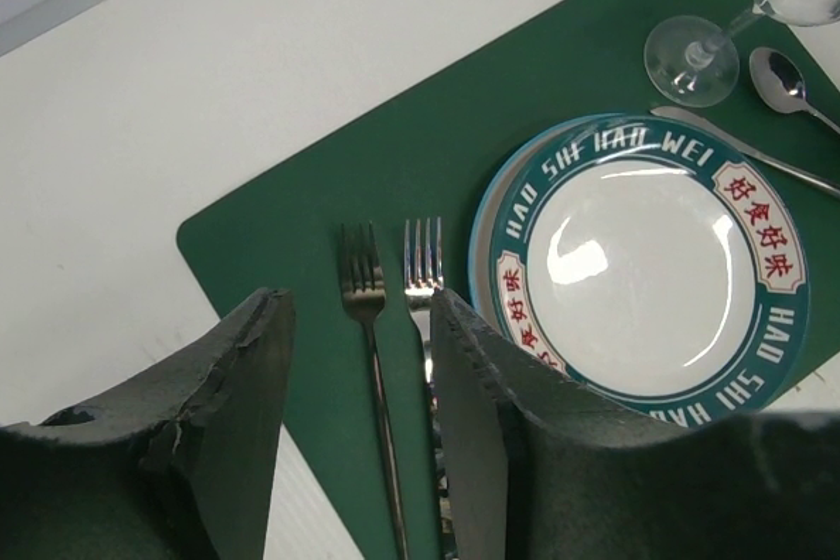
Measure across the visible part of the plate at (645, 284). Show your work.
True size ≈ 21.0 cm
Opposite edges: (492, 182), (802, 337)
Size in the image = √((802 − 492)² + (337 − 182)²) = 347 px
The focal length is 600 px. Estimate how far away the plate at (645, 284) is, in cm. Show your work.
Depth = focal length × true size ÷ size in the image = 600 × 21.0 ÷ 347 = 36.3 cm
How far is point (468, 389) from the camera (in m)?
0.09
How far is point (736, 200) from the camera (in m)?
0.38
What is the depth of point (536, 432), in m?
0.06
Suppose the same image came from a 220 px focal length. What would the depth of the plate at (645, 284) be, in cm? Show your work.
Depth = focal length × true size ÷ size in the image = 220 × 21.0 ÷ 347 = 13.3 cm
